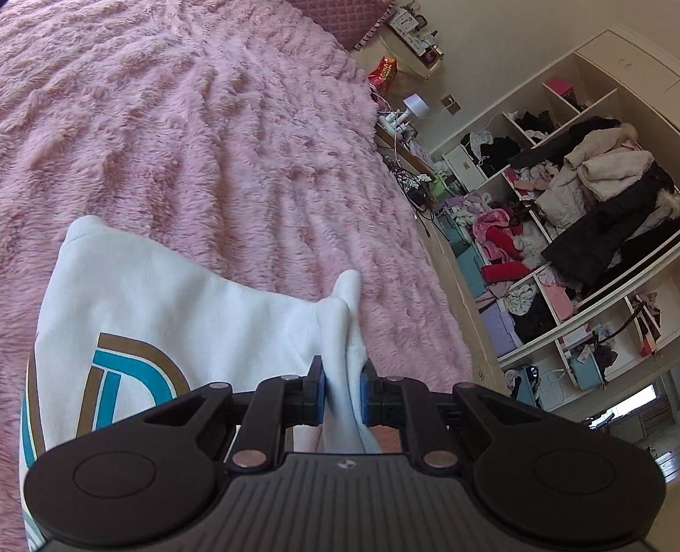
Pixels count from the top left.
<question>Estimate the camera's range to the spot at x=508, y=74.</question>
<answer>185cm.</answer>
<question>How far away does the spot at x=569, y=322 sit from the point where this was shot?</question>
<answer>138cm.</answer>
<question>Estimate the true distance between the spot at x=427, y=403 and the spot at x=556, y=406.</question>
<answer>229cm.</answer>
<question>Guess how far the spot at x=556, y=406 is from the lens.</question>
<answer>168cm.</answer>
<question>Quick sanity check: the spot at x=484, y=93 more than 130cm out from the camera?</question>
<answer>Yes.</answer>
